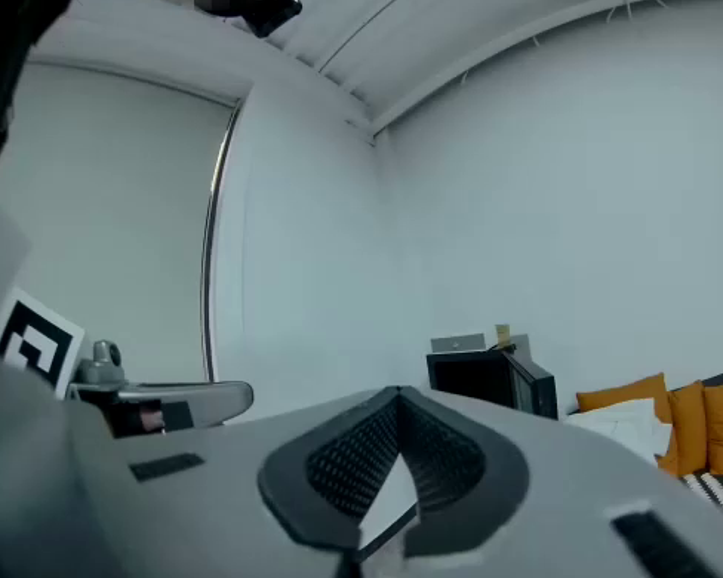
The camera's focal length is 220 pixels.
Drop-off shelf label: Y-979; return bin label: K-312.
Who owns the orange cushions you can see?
I can't tell from the photo.
How far does the point at <497, 298> lie from the point of view of this shot?
Approximately 1.025 metres
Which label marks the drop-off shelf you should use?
The drop-off shelf is labelled Y-979.
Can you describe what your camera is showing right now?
A wide-angle view of a white-walled room shows a pale surface with a dark textured gripper in front, a black boxy object near the corner, orange cushions on the right and a black-and-white square marker on the left.
How far is the point at <485, 375> from me, looking through this camera?
Approximately 0.769 metres
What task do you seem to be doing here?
Unclear; perhaps moving the gripper through a room.
distance from camera to the point at <451, 178>?
Approximately 1.252 metres
